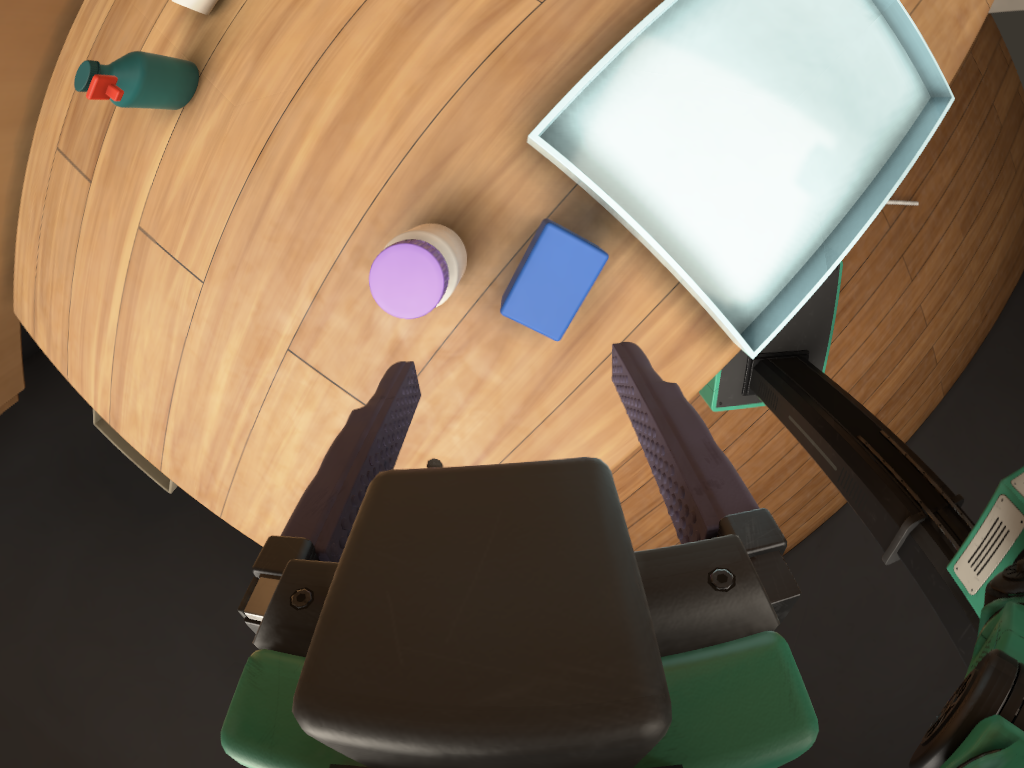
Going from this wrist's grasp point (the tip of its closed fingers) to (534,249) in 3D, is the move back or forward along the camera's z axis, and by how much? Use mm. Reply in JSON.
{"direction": "forward", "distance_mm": 153}

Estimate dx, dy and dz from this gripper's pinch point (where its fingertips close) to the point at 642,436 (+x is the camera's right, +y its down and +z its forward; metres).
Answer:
(0.040, 0.022, -0.045)

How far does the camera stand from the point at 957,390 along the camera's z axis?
1.21 metres

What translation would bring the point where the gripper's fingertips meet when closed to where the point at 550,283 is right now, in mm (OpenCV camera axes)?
(31, -78, 165)

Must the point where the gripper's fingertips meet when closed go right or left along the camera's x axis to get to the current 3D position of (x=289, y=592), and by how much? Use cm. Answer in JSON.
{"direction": "left", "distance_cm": 3.9}

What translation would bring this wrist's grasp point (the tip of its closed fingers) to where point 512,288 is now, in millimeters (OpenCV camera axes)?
(0, -74, 170)

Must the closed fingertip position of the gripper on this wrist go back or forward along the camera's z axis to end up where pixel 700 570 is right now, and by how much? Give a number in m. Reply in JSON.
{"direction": "back", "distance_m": 0.114}

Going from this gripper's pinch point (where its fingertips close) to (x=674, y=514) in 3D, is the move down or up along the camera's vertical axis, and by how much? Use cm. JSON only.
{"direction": "down", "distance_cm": 3.9}

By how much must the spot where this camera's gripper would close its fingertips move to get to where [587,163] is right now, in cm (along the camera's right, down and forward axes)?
(6.6, -19.0, 15.6)

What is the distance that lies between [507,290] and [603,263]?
3.54 inches

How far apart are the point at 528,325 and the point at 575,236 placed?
0.09 meters

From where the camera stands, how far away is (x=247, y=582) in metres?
1.36

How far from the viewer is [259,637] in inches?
1.88

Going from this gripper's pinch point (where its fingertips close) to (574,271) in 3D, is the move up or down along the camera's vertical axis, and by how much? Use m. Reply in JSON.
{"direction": "up", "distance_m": 0.087}

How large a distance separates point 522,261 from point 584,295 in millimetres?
64

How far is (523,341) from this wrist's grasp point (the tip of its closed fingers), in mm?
246

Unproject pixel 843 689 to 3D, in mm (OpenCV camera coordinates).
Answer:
(1426, 1314, 993)

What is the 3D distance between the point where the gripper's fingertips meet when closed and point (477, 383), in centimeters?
26.8

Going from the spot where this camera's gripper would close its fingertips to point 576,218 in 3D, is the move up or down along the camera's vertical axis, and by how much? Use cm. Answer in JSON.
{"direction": "up", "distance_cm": 14.6}

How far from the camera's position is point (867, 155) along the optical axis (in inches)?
11.33
